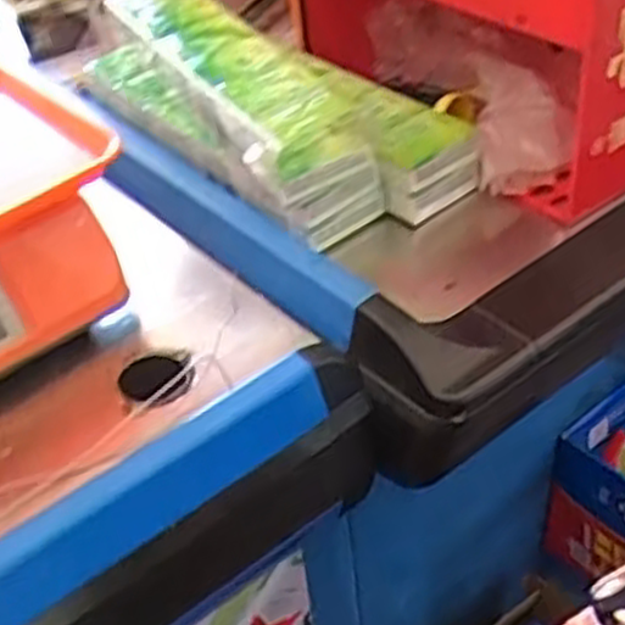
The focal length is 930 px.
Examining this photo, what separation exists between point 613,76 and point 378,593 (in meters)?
0.488

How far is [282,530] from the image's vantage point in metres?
0.622

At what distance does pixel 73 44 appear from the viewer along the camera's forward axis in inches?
38.58

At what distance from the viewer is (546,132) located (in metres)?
0.748

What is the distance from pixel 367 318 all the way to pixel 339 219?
0.362ft

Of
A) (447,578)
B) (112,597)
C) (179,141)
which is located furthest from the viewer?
(447,578)

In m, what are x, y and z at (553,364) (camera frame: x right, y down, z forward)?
(0.166, 0.037, 0.636)

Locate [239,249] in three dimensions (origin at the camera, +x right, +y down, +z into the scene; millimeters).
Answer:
(-54, -46, 698)

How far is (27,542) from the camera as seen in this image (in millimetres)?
502

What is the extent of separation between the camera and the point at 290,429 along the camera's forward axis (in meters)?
0.584

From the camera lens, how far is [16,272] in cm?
62.8

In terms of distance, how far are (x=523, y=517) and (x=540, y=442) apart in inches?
4.76

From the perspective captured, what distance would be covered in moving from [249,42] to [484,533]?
0.538 m

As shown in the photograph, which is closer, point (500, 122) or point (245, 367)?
point (245, 367)

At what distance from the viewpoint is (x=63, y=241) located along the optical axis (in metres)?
0.643

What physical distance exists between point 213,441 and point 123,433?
0.073 m

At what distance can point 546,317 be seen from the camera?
2.049 feet

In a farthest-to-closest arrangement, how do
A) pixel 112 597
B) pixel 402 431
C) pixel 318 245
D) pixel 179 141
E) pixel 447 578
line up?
pixel 447 578 → pixel 179 141 → pixel 318 245 → pixel 402 431 → pixel 112 597

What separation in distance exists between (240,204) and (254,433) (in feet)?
0.754

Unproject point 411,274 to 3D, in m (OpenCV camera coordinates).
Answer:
(0.079, -0.029, 0.746)

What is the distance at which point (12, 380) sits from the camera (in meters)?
0.633

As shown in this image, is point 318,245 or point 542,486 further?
point 542,486
